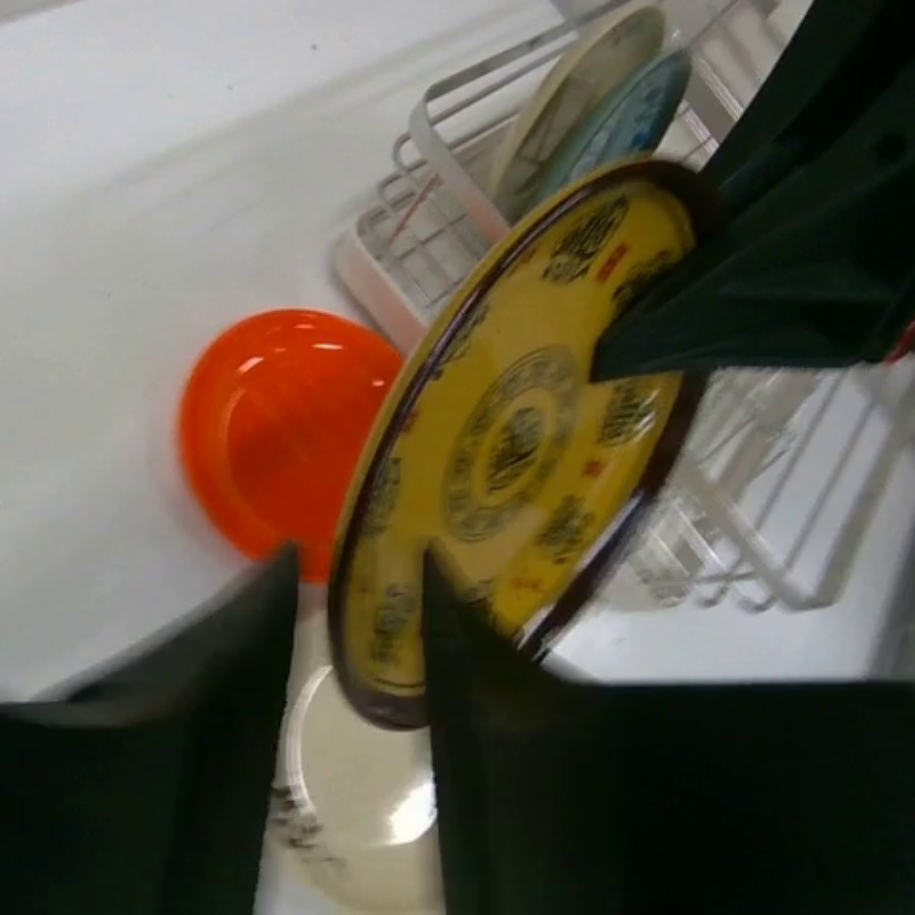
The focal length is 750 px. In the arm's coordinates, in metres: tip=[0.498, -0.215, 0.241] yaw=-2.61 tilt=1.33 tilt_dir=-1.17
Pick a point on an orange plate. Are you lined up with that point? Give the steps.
Orange plate: pixel (284, 395)
Spot straight below the gripper: (354, 548)
Error right in the picture ≈ 0.050 m, ignoring height (the point only appears left of the landing spot because of the viewpoint)
Error up in the picture ≈ 0.149 m
Picture right, in the arm's axes = (cos(yaw), sin(yaw)) = (cos(-2.61), sin(-2.61)) = (-0.862, -0.507)
Picture up, in the arm's axes = (-sin(yaw), cos(yaw)) = (0.507, -0.862)
Move = error right * picture right + error up * picture up = 0.050 * (-0.862, -0.507) + 0.149 * (0.507, -0.862) = (0.032, -0.154) m
Target = tip + move = (0.498, -0.215) + (0.032, -0.154) = (0.530, -0.369) m
Length of the move = sqrt(0.032^2 + (-0.154)^2) = 0.157 m
Lined up (within 0.02 m)? 0.157 >= 0.02, so no
